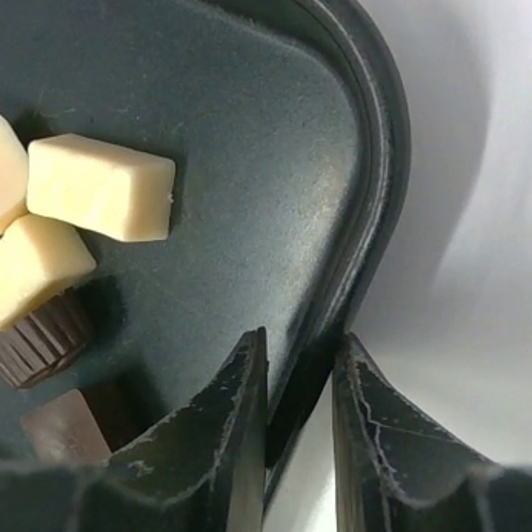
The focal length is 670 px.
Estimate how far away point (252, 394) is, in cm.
10.4
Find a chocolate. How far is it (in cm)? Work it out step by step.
Location: (40, 345)
Endpoints: (23, 317), (59, 371)
Size in pixels = sqrt((59 - 23)^2 + (371 - 317)^2) = 65 px
True size: about 1.7 cm
Depth = focal length * true size / size in pixels = 670 * 1.7 / 65 = 17.5 cm
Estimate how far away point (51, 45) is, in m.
0.176
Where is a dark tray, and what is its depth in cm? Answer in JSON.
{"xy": [96, 17], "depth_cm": 16.9}
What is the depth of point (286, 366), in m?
0.154
